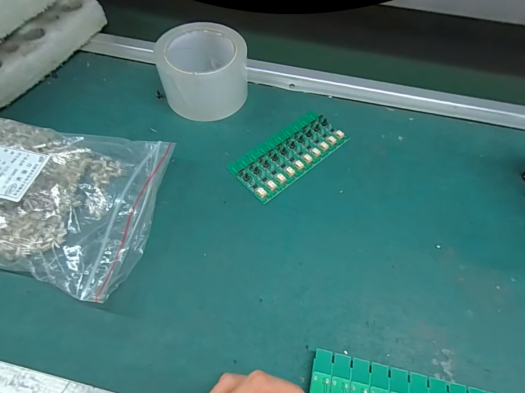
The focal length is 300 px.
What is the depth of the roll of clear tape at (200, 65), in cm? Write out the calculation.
Endpoints: (200, 22), (200, 121)
True size ≈ 12.2 cm
Size in pixels = 121 - 22 = 99 px
Distance = focal length * true size / size in pixels = 300 * 12.2 / 99 = 37.0 cm
